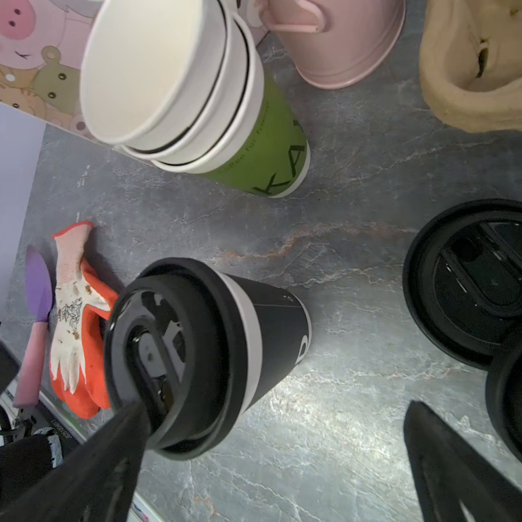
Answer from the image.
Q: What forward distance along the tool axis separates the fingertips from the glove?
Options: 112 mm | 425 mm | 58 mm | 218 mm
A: 218 mm
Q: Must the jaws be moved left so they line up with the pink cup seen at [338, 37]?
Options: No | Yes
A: No
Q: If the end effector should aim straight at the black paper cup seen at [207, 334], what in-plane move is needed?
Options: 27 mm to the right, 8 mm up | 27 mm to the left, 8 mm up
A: 27 mm to the left, 8 mm up
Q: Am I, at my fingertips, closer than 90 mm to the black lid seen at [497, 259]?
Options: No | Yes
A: No
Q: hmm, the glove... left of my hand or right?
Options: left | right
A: left
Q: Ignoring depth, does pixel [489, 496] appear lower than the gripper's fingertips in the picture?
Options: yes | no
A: yes
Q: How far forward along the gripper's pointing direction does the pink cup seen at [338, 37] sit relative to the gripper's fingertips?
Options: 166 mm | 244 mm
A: 166 mm
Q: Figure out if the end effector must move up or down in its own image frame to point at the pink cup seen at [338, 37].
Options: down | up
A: up
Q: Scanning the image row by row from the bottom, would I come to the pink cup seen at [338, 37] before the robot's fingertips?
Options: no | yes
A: no
